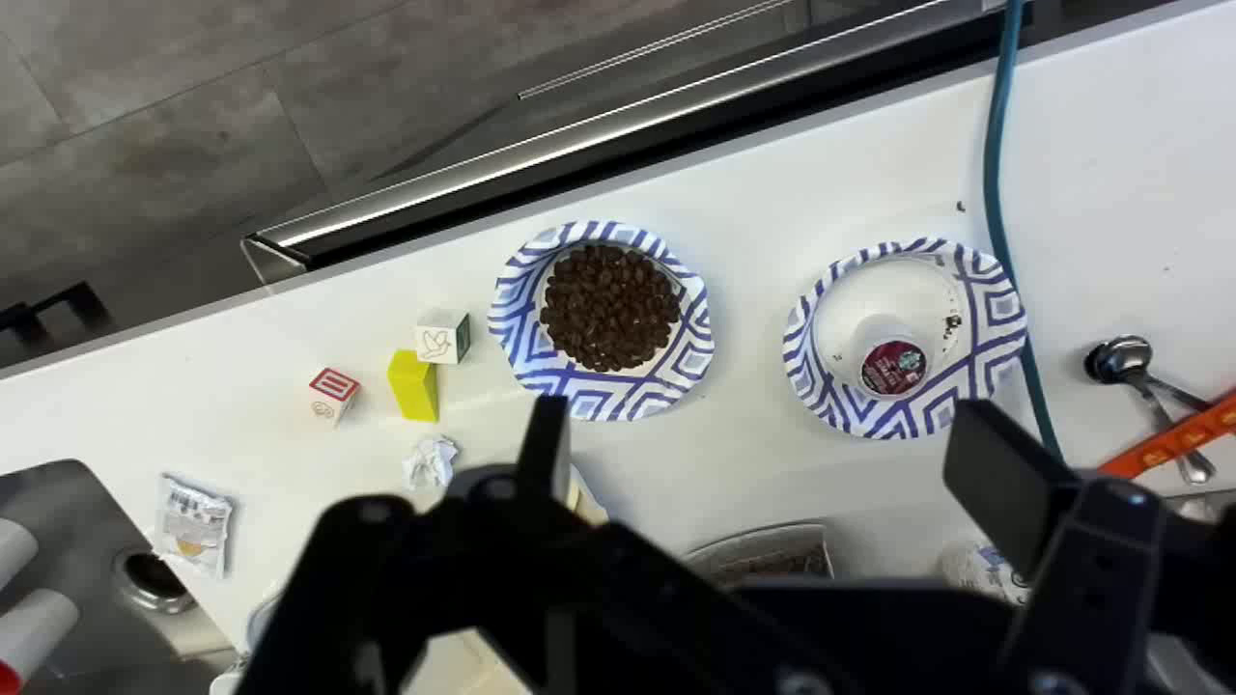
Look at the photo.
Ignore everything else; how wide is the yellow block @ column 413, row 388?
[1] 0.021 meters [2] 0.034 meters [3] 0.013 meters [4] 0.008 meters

2

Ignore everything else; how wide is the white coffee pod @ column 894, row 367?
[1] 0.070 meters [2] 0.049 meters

2

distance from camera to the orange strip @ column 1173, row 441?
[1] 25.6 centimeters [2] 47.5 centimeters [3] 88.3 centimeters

2

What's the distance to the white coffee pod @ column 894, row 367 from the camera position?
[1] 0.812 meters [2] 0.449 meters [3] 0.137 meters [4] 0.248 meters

2

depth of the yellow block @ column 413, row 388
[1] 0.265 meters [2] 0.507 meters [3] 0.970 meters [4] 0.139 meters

2

